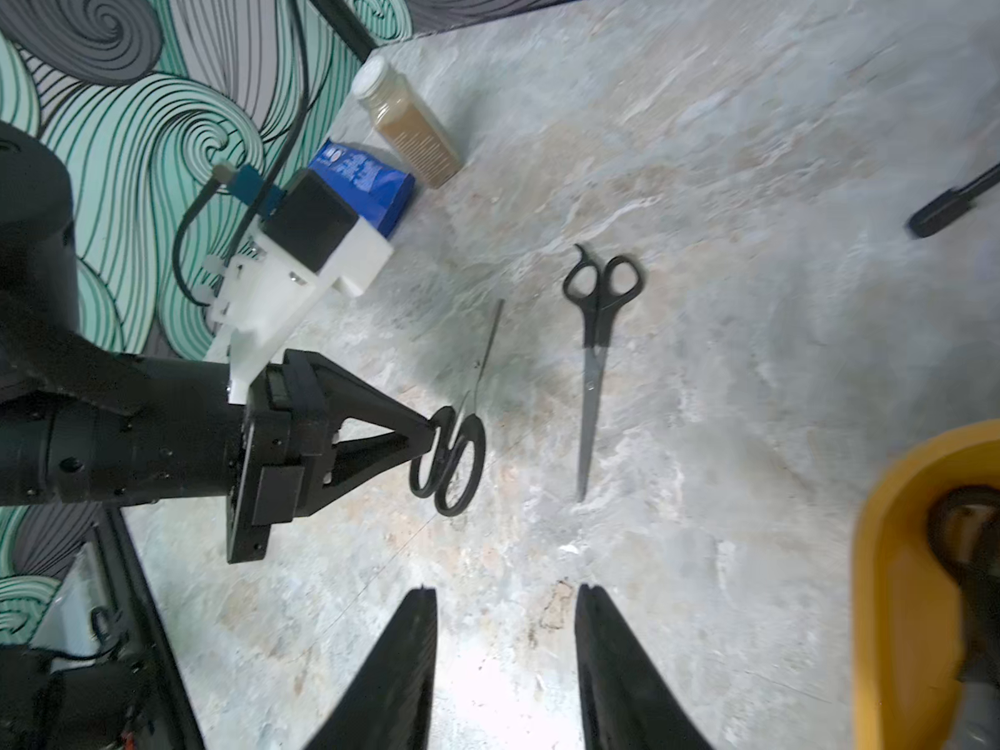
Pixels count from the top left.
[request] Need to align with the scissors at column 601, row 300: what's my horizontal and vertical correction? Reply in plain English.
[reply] Approximately 67 mm right and 1 mm up.
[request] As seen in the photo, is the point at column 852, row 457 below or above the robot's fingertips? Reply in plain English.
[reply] The point at column 852, row 457 appears above the robot's fingertips in the photo.
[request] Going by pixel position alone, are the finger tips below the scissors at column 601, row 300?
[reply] Yes.
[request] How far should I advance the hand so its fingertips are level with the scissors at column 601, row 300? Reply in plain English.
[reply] The scissors at column 601, row 300 is 207 mm ahead.
